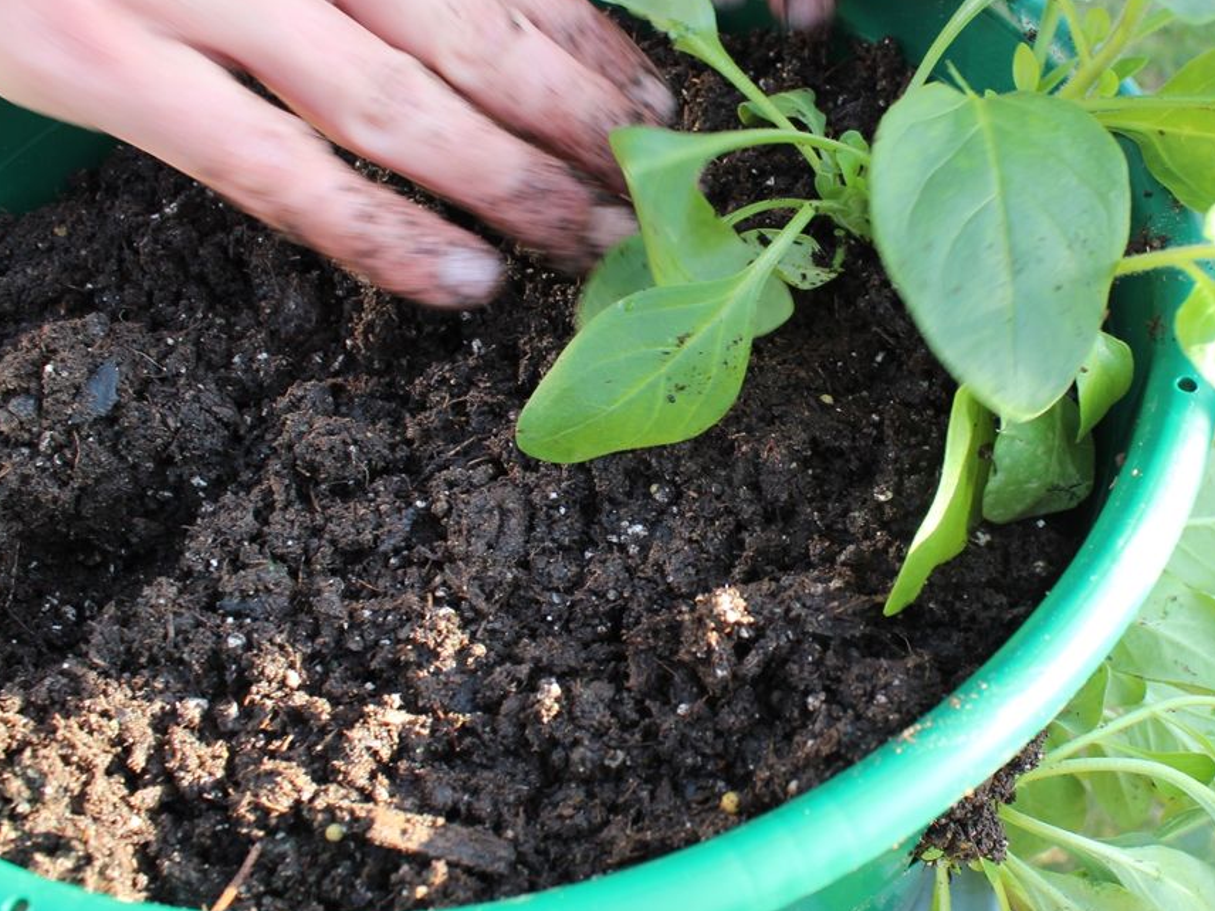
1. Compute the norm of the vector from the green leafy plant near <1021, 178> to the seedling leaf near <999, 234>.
1.4cm
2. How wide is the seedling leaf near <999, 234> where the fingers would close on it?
4.0cm
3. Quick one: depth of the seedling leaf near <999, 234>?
34.4cm
